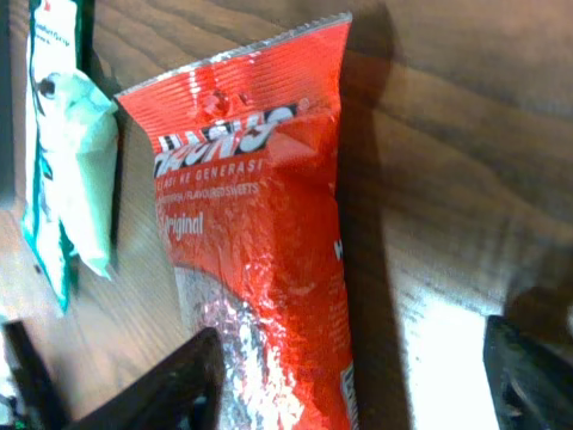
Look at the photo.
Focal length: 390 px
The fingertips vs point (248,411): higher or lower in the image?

higher

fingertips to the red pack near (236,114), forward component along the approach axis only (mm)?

56 millimetres

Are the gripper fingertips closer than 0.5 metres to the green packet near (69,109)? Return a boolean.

true

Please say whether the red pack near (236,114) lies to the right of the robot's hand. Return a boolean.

false

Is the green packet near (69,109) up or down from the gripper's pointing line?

up

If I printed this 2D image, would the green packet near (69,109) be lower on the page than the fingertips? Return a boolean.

false

